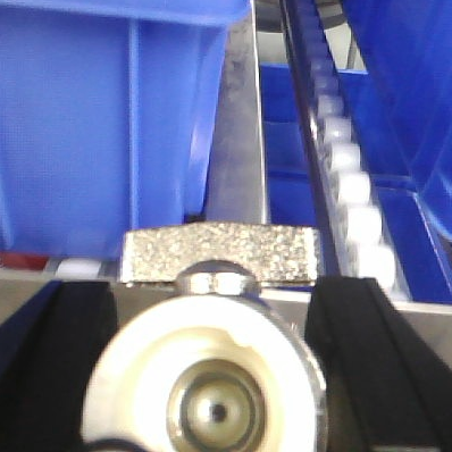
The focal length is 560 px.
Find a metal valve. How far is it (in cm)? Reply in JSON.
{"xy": [206, 388], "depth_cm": 9.1}
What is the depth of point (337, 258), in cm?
34.0
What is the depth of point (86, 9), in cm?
19.7
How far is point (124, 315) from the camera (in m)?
0.245
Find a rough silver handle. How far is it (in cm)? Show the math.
Position in the image: (223, 251)
Edge pixels: (123, 250), (317, 256)
Span in pixels = √((317 - 123)² + (256 - 250)²) = 194 px
True span ≈ 3.6 cm
Distance from the camera = focal length × true span / span in pixels = 560 × 3.6 / 194 = 10.4 cm
